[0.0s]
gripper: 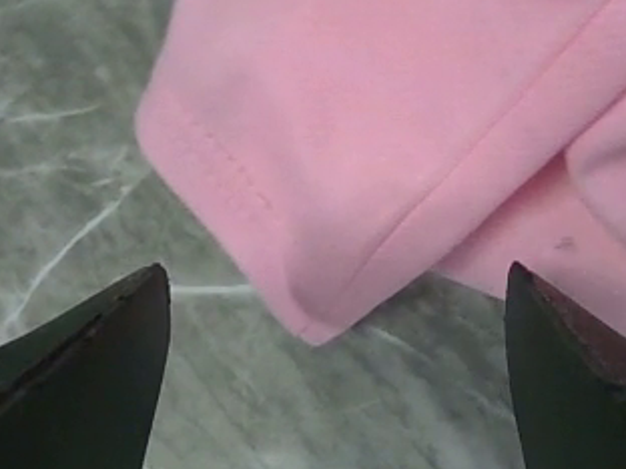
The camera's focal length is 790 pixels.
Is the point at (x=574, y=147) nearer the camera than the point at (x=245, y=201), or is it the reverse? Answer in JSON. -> {"estimate": "point at (x=574, y=147)"}
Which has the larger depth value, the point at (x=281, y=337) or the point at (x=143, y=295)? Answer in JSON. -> {"estimate": "point at (x=281, y=337)"}
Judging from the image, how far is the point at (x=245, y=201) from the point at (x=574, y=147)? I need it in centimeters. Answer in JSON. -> {"estimate_cm": 7.2}
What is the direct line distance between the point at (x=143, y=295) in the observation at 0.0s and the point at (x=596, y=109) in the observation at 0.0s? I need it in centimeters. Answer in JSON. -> {"estimate_cm": 8.1}
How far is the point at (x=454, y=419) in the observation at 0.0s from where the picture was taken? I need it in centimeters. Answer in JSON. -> {"estimate_cm": 18.6}
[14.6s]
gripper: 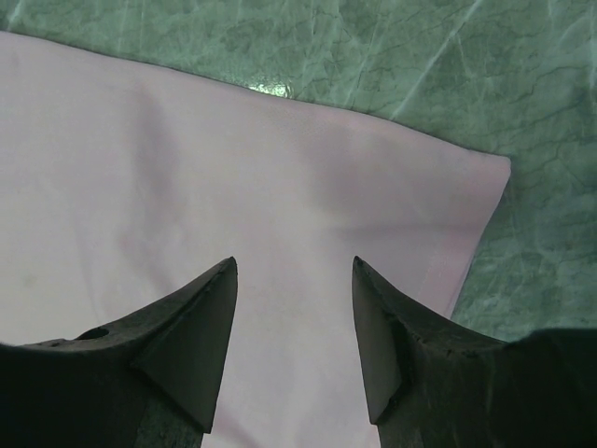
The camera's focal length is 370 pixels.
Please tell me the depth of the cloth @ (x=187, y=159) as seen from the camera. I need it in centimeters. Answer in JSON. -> {"estimate_cm": 21.0}
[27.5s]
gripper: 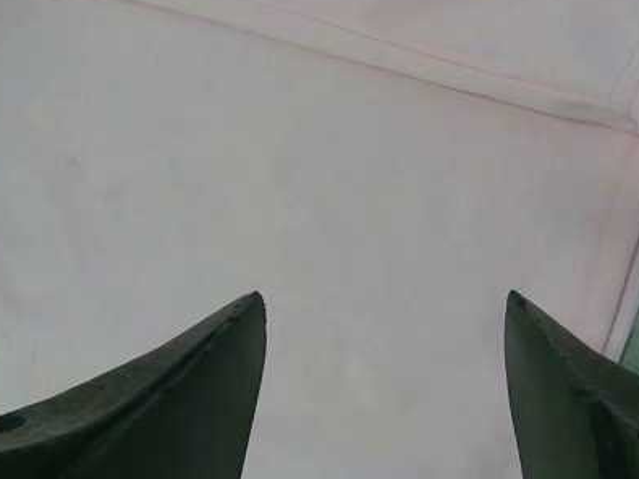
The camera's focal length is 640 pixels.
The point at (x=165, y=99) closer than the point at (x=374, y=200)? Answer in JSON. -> {"estimate": false}
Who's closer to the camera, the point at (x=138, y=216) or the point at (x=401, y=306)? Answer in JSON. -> {"estimate": "point at (x=401, y=306)"}
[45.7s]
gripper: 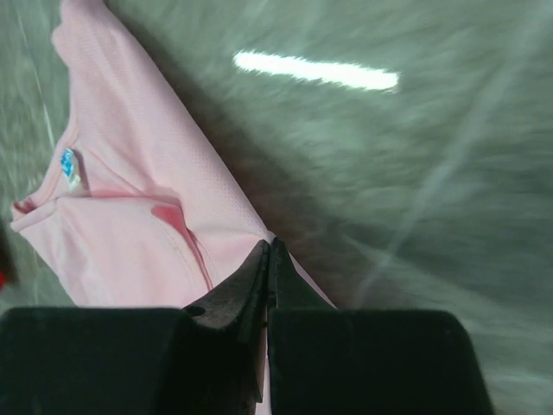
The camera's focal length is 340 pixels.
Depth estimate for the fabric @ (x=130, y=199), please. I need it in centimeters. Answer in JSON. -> {"estimate_cm": 21.4}
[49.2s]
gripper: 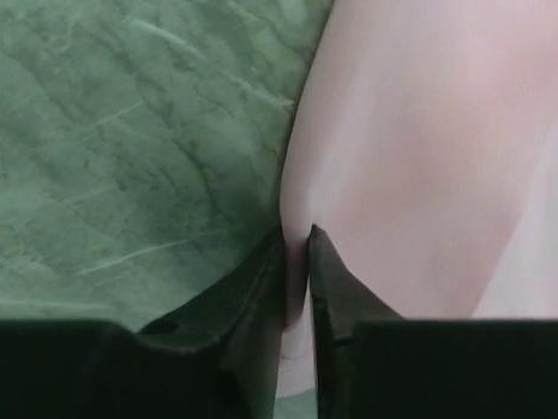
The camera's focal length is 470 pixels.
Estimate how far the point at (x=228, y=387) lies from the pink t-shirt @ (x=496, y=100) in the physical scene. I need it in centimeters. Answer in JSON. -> {"estimate_cm": 12.6}
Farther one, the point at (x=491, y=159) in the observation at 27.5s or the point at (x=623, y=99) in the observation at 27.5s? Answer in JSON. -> {"estimate": "point at (x=491, y=159) in the observation at 27.5s"}
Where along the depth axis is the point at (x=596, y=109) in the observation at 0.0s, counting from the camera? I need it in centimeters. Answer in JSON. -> {"estimate_cm": 12.8}
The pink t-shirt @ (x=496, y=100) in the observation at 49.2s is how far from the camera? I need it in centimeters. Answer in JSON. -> {"estimate_cm": 14.6}
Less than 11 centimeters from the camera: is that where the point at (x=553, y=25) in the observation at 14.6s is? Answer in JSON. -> {"estimate": false}
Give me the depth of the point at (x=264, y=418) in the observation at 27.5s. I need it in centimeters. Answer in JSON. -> {"estimate_cm": 28.1}
